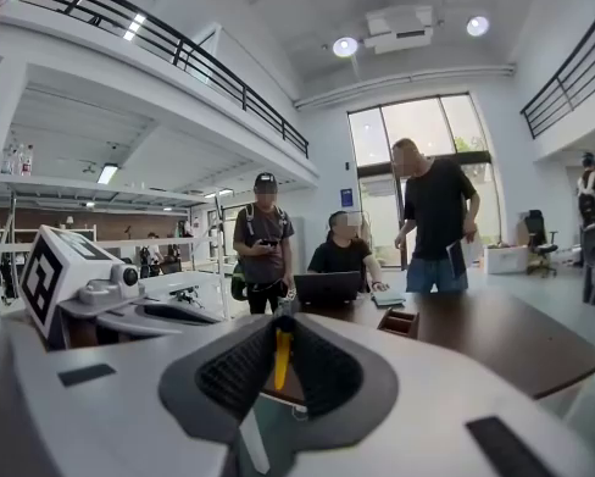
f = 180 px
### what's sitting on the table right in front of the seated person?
a dark laptop

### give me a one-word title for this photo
workshop

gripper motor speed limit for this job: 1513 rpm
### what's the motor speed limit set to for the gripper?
the gripper motor speed limit is 1513 rpm.

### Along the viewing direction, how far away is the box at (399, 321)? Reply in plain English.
The box at (399, 321) lies at roughly 1.6 ft from the camera.

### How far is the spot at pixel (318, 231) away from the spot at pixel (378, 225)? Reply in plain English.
From the spot at pixel (318, 231) to the spot at pixel (378, 225) it is 4.4 ft.

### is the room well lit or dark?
it's well lit, with daylight coming through the tall windows and some ceiling lights on.

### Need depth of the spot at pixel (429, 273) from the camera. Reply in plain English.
The range from the camera to the spot at pixel (429, 273) is 3.7 ft.

